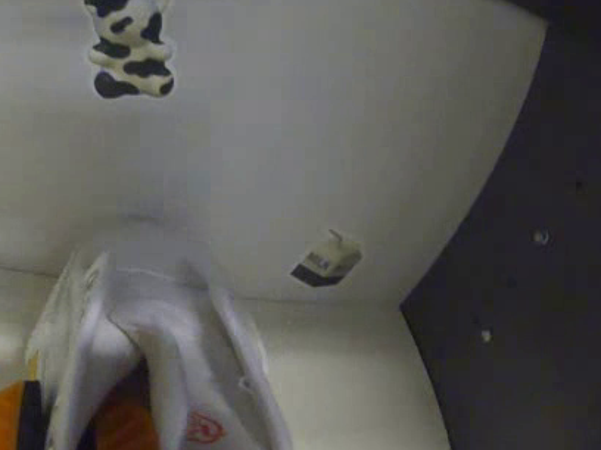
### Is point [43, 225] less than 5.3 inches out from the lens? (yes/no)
No.

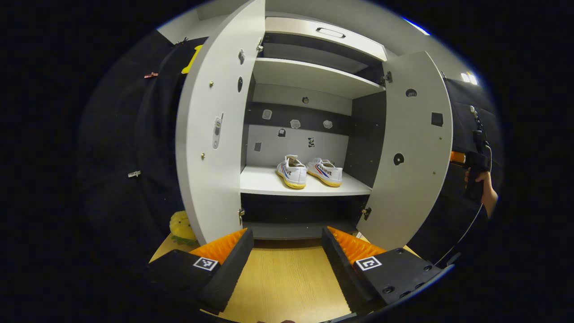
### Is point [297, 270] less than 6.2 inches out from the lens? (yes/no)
No.

